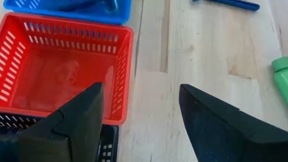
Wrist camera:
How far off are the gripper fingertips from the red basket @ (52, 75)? About 7.7 inches from the red basket @ (52, 75).
